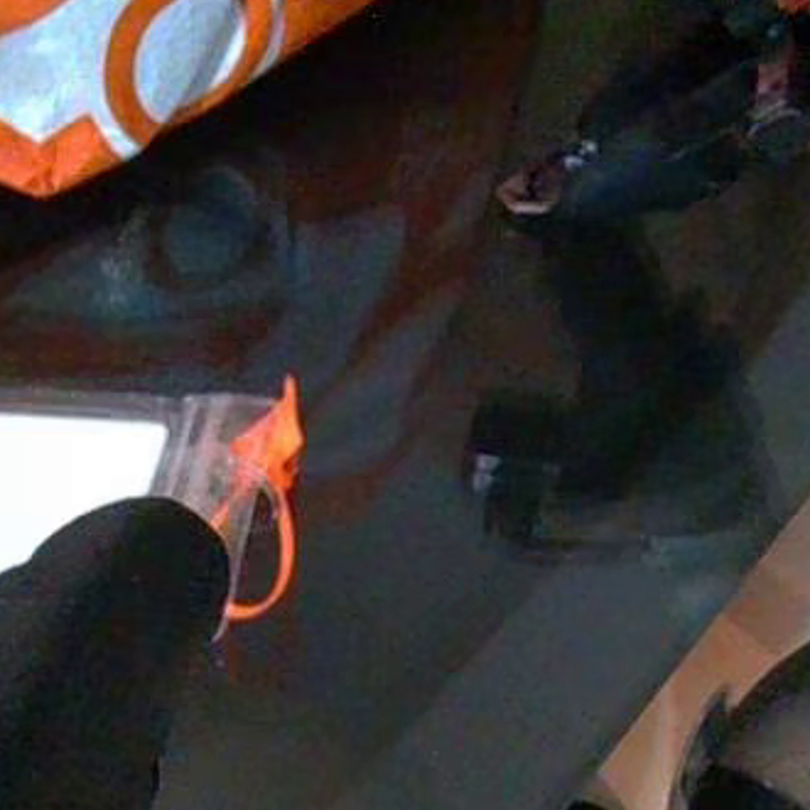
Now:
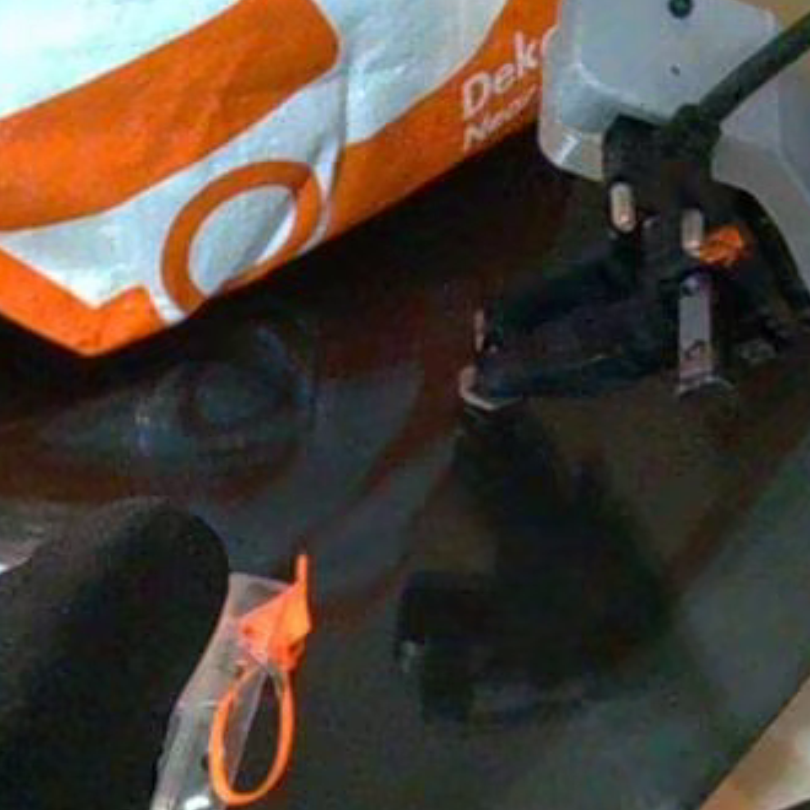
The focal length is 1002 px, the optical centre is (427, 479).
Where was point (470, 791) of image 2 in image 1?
[486, 602]
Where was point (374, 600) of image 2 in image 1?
[368, 419]
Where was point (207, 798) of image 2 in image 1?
hidden
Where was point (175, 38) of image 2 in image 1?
out of view
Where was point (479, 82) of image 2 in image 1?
out of view
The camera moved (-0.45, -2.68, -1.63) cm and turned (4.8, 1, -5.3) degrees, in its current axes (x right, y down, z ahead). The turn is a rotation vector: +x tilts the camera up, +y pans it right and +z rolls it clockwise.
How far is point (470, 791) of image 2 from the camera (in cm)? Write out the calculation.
In image 1: (486, 602)
Lens distortion: small
Corrected for the turn = (486, 602) rotated by (-4.8, -1, 5.3) degrees = (454, 692)
Disparity in y = 692 - 791 = -99 px
Pixels from centre = 692 - 479 = 213 px
Depth = (focal length * move down - pixels from centre * move ahead) / disparity = (1002 * (-2.68) - 213 * (-1.63)) / (-99) = (-2685.36 - (-347.19)) / (-99) = -2338.17 / (-99) = 23.6 cm
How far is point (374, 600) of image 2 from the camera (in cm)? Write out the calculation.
In image 1: (368, 419)
Lens distortion: small
Corrected for the turn = (368, 419) rotated by (-4.8, -1, 5.3) degrees = (352, 497)
Disparity in y = 497 - 600 = -103 px
Pixels from centre = 497 - 479 = 18 px
Depth = (focal length * move down - pixels from centre * move ahead) / disparity = (1002 * (-2.68) - 18 * (-1.63)) / (-103) = (-2685.36 - (-29.34)) / (-103) = -2656.02 / (-103) = 25.8 cm
